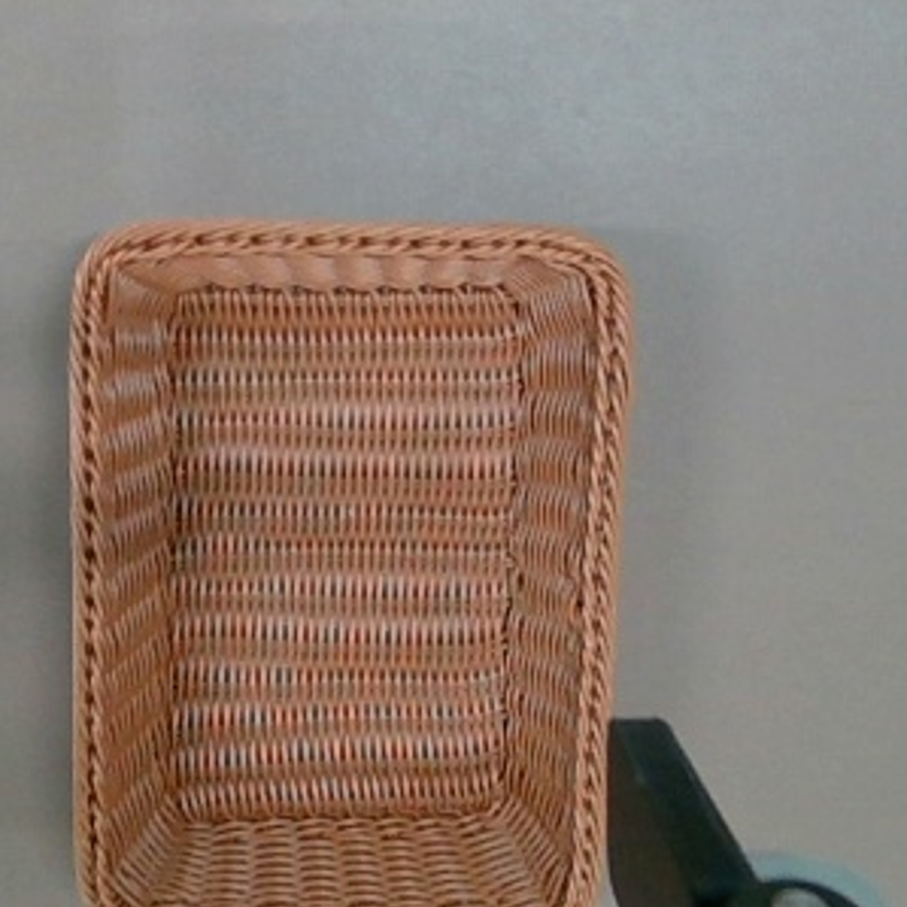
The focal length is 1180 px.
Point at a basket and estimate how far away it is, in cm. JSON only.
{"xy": [350, 432], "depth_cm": 57.8}
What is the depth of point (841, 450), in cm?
58.3
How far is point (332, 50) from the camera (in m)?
0.558
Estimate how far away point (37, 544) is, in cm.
58.4
